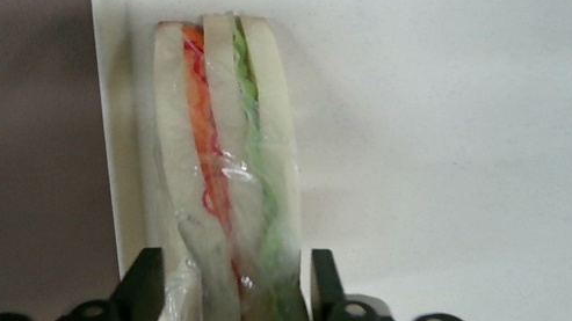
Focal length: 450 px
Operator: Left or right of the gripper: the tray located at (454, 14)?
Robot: Right
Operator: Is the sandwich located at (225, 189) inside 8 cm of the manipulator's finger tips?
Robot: Yes
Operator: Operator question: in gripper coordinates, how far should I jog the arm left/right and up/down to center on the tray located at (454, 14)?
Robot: Right by 0.093 m; up by 0.094 m
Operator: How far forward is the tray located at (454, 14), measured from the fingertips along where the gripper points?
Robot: Around 0.050 m
